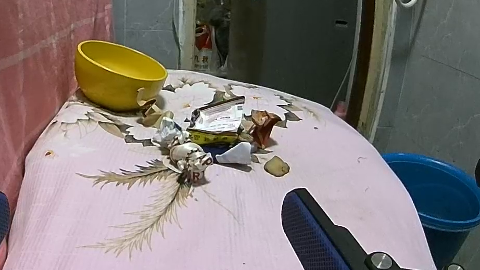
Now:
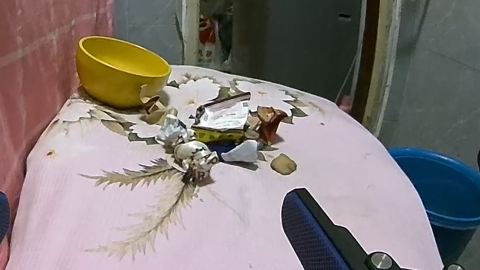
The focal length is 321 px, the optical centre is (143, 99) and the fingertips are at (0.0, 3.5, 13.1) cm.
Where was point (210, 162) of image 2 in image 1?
[205, 162]
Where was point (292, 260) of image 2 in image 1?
[290, 260]
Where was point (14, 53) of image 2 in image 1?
[16, 55]
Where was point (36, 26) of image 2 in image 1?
[37, 29]
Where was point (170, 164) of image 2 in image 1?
[166, 165]
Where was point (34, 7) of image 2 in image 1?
[35, 10]
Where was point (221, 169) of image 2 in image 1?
[216, 171]
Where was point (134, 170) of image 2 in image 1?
[130, 170]
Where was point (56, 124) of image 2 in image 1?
[55, 125]
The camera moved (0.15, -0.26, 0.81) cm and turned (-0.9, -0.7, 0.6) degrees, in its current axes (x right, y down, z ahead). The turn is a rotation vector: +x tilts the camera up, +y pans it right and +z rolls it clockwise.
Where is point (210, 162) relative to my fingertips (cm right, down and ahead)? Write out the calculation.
In image 1: (205, 162)
Lens distortion: small
Corrected for the turn = (205, 162) rotated by (0.9, 0.7, -0.6) degrees = (210, 156)
Shift in y = 156 - 162 = -6 px, too small to triangulate
Depth by eye ≈ 29.2 cm
Right of the camera ≈ 6.3 cm
Down from the camera ≈ 5.8 cm
From the fingertips = (right, down, depth) - fingertips = (6.3, 5.8, 29.2) - (0.0, 3.5, 13.1) = (6.3, 2.3, 16.1) cm
Between the fingers? no
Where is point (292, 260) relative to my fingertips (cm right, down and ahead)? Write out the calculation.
In image 1: (290, 260)
Lens distortion: too large to triangulate
Depth by eye ≈ 19.9 cm
Right of the camera ≈ 11.2 cm
Down from the camera ≈ 12.0 cm
From the fingertips = (right, down, depth) - fingertips = (11.2, 12.0, 19.9) - (0.0, 3.5, 13.1) = (11.2, 8.5, 6.8) cm
Between the fingers? no
